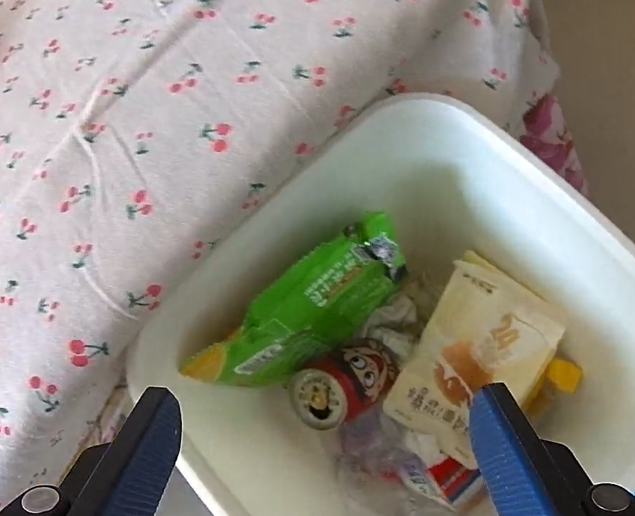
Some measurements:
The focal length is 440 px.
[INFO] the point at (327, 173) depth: 25.9 centimeters
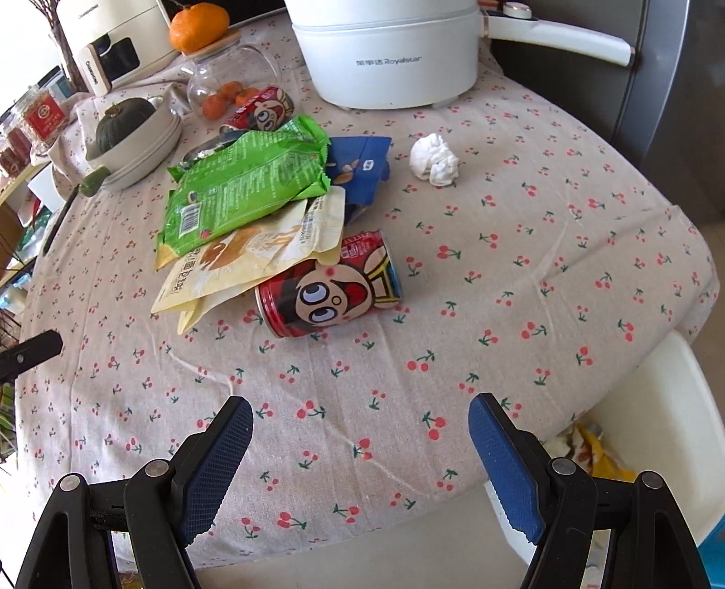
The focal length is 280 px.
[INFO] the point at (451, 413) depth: 18.6 centimeters
